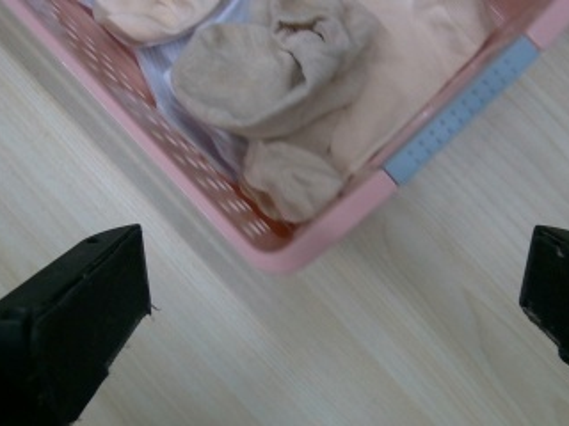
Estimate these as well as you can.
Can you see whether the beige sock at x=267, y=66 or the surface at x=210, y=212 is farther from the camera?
The beige sock at x=267, y=66
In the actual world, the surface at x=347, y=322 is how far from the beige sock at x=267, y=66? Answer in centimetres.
15.8 cm
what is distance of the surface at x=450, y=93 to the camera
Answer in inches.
7.3 in
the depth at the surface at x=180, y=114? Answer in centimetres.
21.9 cm
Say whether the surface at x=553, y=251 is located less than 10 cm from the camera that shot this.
Yes
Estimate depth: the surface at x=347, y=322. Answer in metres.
0.239 m
